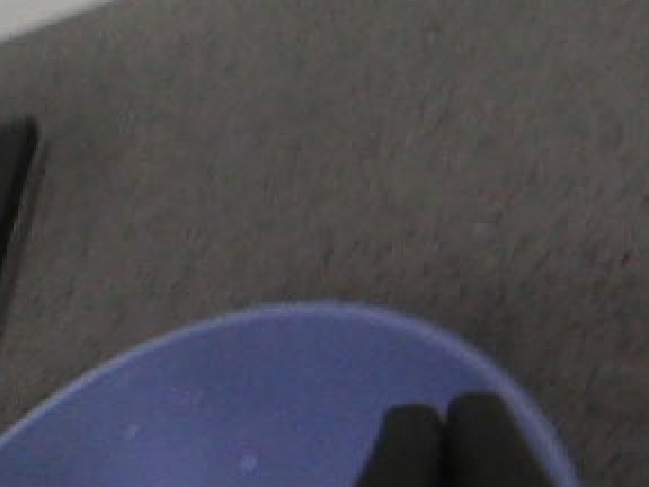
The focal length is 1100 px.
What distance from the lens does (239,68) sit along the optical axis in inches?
18.70

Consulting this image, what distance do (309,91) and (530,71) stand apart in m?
0.095

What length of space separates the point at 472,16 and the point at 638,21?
7.3cm

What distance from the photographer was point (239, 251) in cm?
38.5

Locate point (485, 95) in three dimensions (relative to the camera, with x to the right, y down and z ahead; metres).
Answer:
(0.058, -0.053, 0.390)

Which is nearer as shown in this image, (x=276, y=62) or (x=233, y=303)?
(x=233, y=303)

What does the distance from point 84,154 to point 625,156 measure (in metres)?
0.239

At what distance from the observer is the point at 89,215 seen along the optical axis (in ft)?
1.448

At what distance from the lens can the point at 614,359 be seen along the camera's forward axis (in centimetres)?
28.5

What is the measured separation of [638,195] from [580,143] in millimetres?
36

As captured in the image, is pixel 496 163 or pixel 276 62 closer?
pixel 496 163

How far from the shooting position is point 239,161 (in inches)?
16.71

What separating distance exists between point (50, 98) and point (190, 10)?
2.99 inches

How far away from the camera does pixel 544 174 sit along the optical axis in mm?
346

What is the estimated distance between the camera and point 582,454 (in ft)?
0.883

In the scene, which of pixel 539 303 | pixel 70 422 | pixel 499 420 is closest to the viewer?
pixel 499 420

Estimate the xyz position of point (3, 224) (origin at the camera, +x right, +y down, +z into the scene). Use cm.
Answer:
(-12.5, -0.8, 45.5)

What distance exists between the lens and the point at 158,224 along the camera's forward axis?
1.367ft

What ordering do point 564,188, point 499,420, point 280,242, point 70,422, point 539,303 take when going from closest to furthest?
point 499,420 < point 70,422 < point 539,303 < point 564,188 < point 280,242

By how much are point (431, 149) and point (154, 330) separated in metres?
0.111

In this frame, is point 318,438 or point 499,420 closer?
point 499,420

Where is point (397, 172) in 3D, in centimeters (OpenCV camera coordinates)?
(2.5, -2.4, 37.9)

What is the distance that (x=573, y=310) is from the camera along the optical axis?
30.2cm
